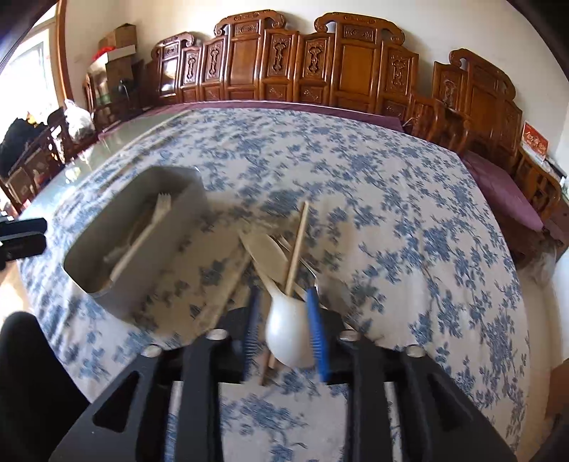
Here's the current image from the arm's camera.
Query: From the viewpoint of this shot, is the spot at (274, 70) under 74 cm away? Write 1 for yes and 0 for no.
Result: 0
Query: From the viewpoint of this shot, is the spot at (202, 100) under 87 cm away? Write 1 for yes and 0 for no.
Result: 0
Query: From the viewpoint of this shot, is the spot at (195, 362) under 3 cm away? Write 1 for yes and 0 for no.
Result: 0
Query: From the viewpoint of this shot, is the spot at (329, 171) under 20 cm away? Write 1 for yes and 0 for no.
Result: 0
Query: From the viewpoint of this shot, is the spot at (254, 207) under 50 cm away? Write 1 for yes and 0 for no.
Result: 1
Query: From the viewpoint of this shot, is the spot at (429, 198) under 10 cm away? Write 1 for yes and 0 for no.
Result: 0
